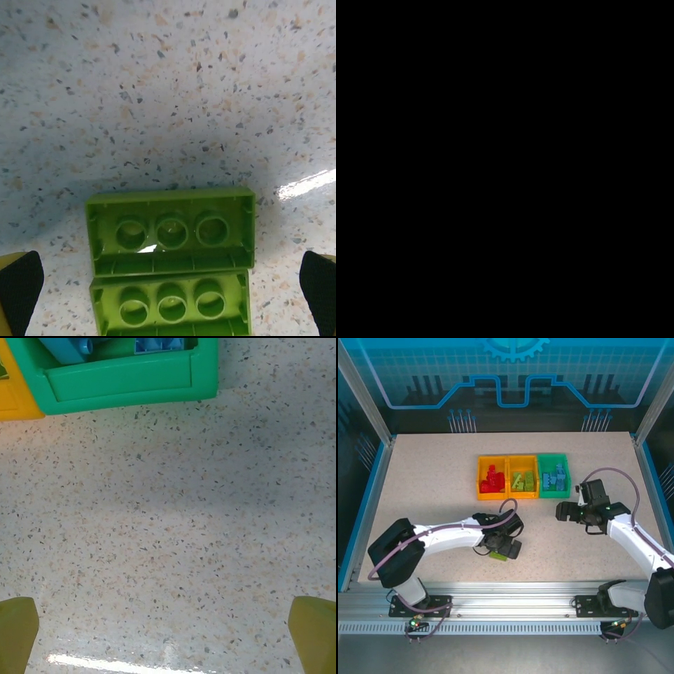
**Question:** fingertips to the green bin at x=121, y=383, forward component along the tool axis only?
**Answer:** 11.9 centimetres.

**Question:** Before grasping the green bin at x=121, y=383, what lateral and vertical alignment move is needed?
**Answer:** Left 2.5 centimetres / up 6.7 centimetres.

